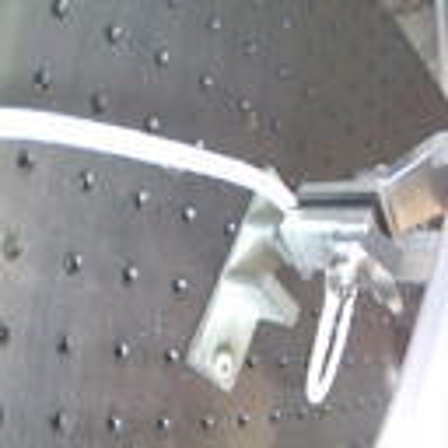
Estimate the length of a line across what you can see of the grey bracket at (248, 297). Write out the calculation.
Actual span ≈ 3.8 cm
Opposite edges: (219, 285), (297, 318)
Span in pixels = √((297 − 219)² + (318 − 285)²) = 85 px
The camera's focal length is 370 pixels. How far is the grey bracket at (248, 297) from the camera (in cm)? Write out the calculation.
Depth = focal length × actual span / span in pixels = 370 × 3.8 / 85 = 16.5 cm
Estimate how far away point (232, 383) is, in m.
0.177
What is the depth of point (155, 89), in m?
0.155
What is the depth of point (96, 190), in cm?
13.9
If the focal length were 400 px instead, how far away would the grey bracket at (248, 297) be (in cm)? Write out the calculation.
Depth = focal length × actual span / span in pixels = 400 × 3.8 / 85 = 17.9 cm
